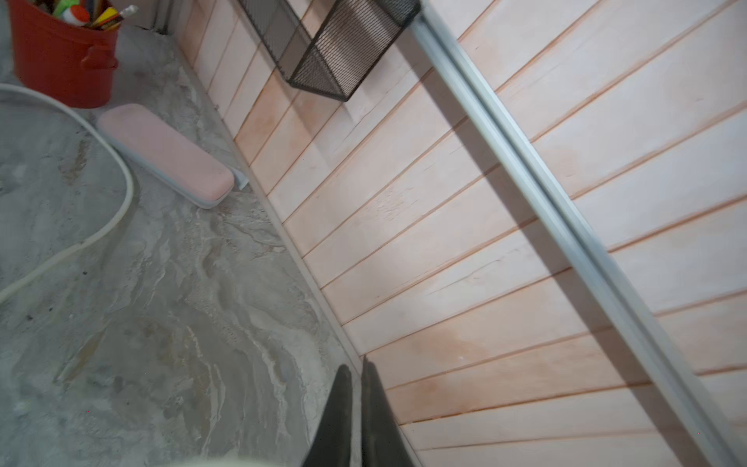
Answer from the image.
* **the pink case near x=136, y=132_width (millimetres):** 68
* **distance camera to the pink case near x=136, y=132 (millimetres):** 360
